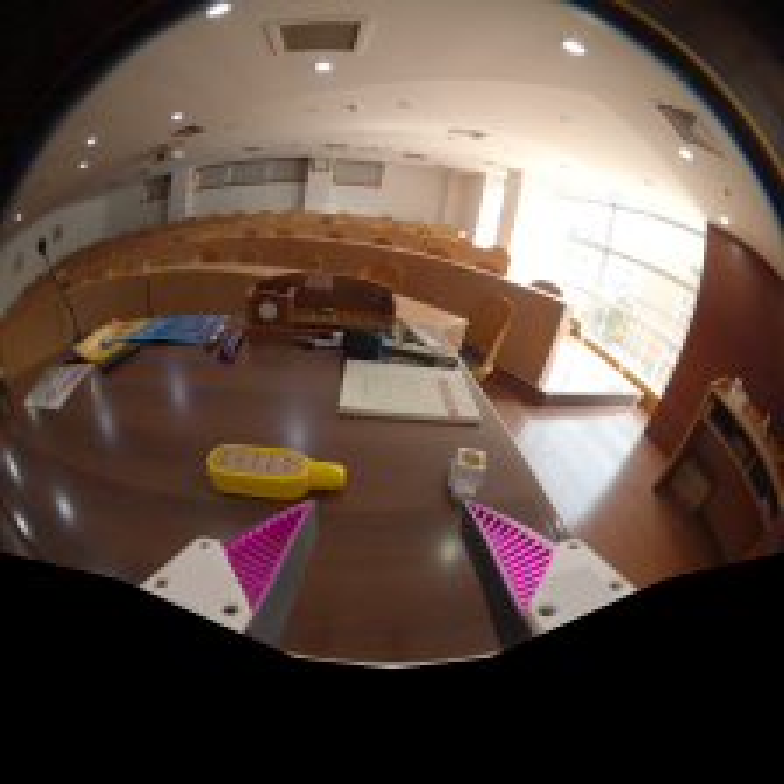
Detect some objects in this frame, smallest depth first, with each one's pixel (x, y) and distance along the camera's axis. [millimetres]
1. white paper booklet: [369, 386], 581 mm
2. black microphone: [358, 344], 666 mm
3. blue book: [166, 327], 709 mm
4. wooden desk organizer: [292, 302], 744 mm
5. wooden chair: [488, 323], 2082 mm
6. wooden chair: [313, 264], 2547 mm
7. wooden chair: [390, 274], 2598 mm
8. wooden chair: [250, 257], 2786 mm

